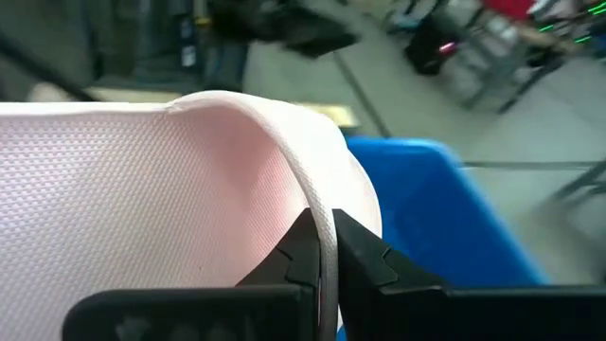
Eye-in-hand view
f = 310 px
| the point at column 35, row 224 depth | 0.12 m |
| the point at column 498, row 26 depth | 3.07 m |
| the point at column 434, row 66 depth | 3.40 m |
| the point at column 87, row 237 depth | 0.12 m |
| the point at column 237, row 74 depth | 0.60 m |
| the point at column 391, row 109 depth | 2.74 m |
